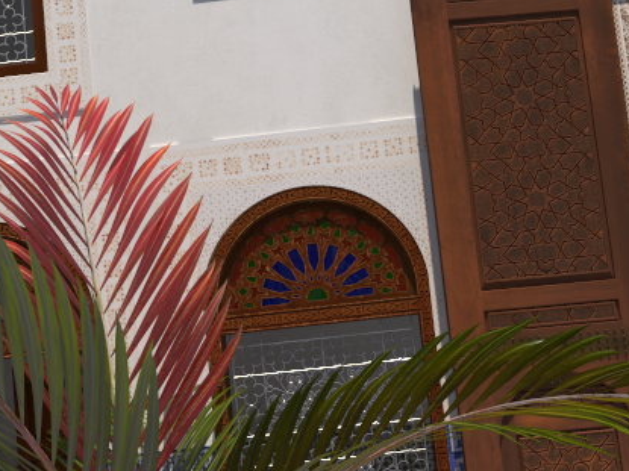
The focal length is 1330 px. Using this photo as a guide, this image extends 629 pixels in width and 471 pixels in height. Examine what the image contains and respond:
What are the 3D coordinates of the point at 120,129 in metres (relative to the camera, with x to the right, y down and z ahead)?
(-0.47, -0.25, 3.25)

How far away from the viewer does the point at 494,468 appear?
3535 millimetres

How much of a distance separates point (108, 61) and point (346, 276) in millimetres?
958

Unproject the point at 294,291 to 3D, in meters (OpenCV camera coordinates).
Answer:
(-0.06, 0.16, 3.81)

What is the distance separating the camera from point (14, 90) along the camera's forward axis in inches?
157

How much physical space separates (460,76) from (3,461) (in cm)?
178

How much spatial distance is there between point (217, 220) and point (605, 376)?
136cm

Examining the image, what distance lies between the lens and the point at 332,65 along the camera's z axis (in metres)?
3.95

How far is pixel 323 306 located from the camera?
3775mm

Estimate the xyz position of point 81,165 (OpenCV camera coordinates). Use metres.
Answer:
(-0.68, -0.20, 3.91)

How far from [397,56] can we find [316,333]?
2.37 m

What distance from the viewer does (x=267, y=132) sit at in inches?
154

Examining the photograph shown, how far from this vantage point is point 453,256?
3.67 m

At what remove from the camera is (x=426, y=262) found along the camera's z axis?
3.79 m

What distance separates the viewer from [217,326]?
2869 millimetres

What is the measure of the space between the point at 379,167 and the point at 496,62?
44 cm

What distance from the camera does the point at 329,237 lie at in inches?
151

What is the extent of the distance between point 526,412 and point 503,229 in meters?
1.04
